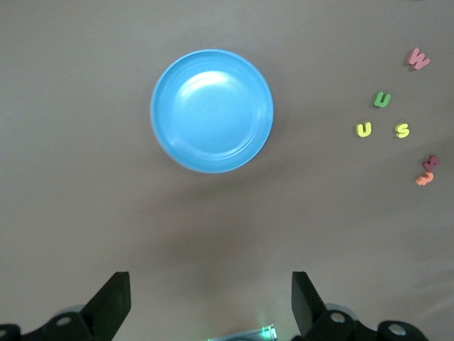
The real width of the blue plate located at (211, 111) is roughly 19.7 cm.
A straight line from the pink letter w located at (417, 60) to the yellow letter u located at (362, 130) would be 13.7 cm long.
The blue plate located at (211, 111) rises 2.2 cm from the work surface.
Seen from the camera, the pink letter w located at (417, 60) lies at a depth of 45.1 cm.
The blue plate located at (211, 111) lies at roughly 46.2 cm from the camera.
